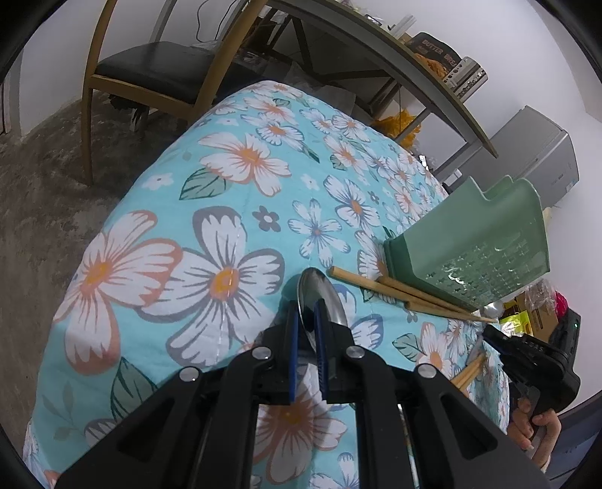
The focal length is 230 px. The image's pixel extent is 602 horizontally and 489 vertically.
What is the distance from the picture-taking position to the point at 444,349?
174mm

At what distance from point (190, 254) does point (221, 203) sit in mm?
37

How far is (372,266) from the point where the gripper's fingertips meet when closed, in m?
0.07

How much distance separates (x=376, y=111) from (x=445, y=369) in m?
1.49

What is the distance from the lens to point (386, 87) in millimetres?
1121

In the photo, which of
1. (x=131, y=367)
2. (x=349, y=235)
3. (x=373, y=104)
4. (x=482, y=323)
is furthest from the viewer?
(x=373, y=104)

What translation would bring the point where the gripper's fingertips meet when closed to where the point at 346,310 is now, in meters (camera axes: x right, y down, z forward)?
(0.028, 0.000, 0.008)

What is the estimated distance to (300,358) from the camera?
0.10m

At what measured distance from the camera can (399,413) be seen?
50 millimetres

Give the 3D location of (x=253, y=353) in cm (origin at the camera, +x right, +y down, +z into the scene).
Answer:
(-1.7, 3.7, 7.8)

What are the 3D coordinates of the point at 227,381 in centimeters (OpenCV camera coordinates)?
(-2.4, 4.1, 6.4)

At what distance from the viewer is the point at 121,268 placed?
0.08 metres

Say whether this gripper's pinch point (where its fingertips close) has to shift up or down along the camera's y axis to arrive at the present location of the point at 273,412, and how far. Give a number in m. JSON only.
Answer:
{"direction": "down", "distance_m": 0.035}

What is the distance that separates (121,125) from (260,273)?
109.6cm

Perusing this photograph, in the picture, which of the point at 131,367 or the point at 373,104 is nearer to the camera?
the point at 131,367

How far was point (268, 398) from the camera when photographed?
0.07 m

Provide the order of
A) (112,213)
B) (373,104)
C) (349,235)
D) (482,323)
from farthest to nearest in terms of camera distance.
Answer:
(373,104), (482,323), (349,235), (112,213)

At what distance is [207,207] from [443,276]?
7.23 inches

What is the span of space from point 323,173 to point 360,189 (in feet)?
0.17

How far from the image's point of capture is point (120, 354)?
0.06 meters

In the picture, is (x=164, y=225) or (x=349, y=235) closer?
(x=164, y=225)

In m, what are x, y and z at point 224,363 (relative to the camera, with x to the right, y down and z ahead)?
(-0.031, 0.044, 0.082)

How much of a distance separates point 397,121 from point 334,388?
5.559 feet

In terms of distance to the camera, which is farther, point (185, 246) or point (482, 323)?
point (482, 323)

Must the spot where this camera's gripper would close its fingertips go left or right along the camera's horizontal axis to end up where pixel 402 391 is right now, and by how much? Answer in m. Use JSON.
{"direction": "right", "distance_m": 0.035}

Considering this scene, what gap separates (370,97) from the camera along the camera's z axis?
124.3 cm

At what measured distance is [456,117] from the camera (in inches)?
18.92
